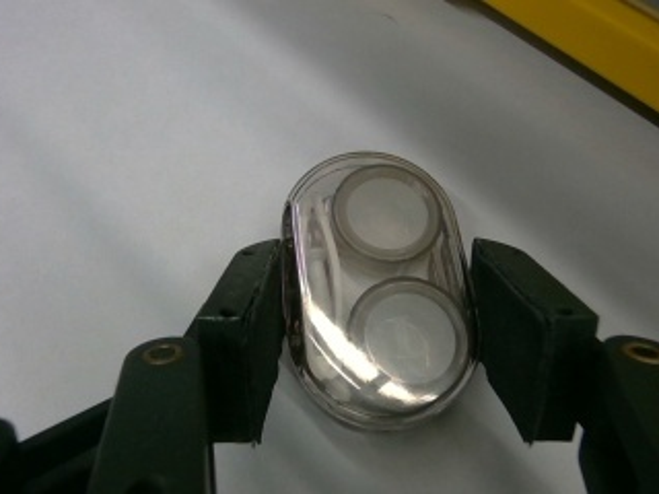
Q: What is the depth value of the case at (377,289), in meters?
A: 0.095m from the camera.
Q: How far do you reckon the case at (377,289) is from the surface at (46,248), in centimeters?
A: ~8.5cm
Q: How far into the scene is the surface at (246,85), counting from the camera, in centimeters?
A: Roughly 13.7cm from the viewpoint.
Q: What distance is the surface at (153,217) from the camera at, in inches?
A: Roughly 4.6in from the viewpoint.
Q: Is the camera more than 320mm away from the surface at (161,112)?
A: no
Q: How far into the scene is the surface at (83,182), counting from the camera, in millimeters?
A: About 122mm.
